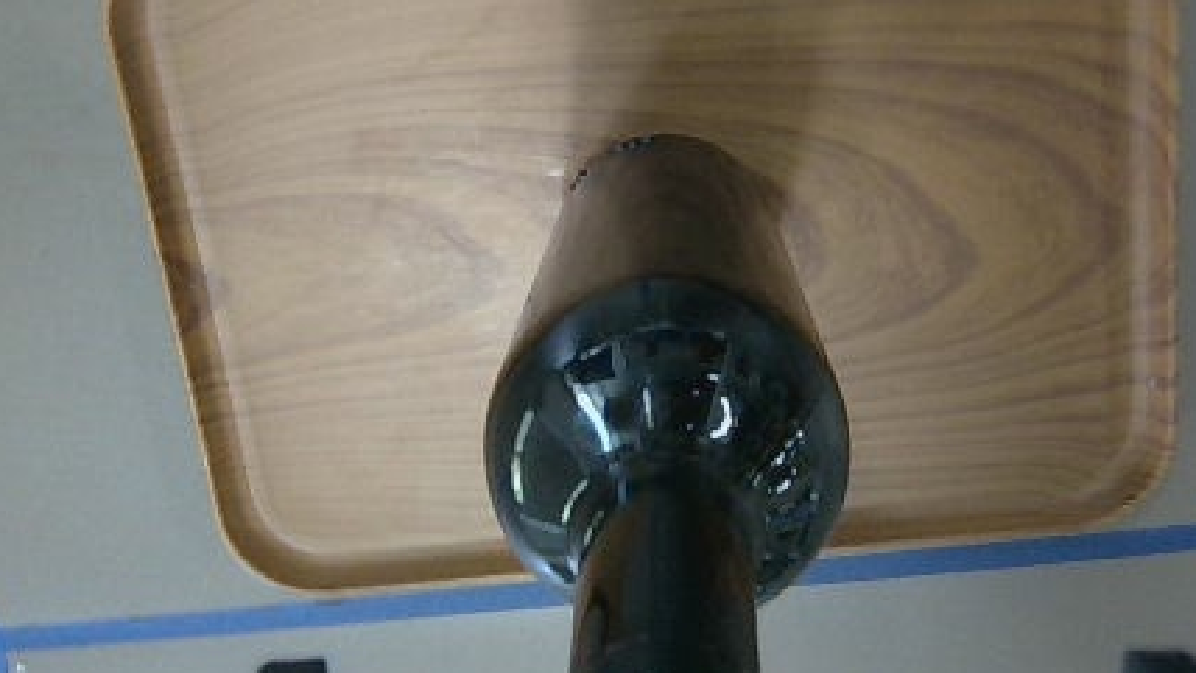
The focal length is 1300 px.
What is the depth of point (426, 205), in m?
0.402
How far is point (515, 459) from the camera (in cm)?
23.9
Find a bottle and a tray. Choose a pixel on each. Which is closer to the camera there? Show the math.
Bottle: at (669, 450), depth ≈ 22.3 cm
Tray: at (917, 23), depth ≈ 38.2 cm
Comparison: 22.3 < 38.2
Closer to the camera: bottle
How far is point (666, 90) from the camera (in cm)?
39.0
